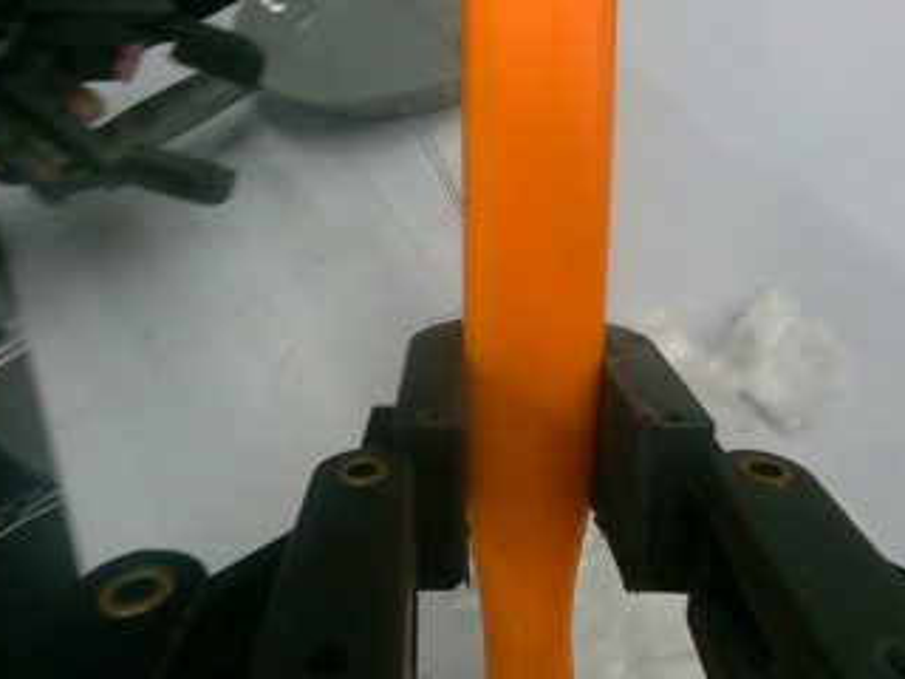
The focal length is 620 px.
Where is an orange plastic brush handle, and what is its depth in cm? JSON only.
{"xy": [535, 41], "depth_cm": 8.1}
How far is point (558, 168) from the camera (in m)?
0.085
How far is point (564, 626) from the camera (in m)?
0.108
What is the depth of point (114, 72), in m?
0.282
